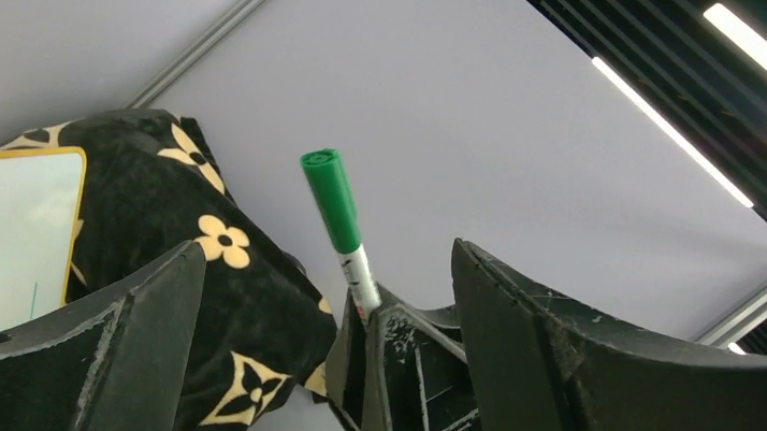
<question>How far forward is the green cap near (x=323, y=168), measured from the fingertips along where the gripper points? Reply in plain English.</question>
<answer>Projected onto the approach axis, the distance from the fingertips to the green cap near (x=323, y=168) comes to 16 millimeters.</answer>
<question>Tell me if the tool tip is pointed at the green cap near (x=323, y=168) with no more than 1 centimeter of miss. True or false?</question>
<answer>False</answer>
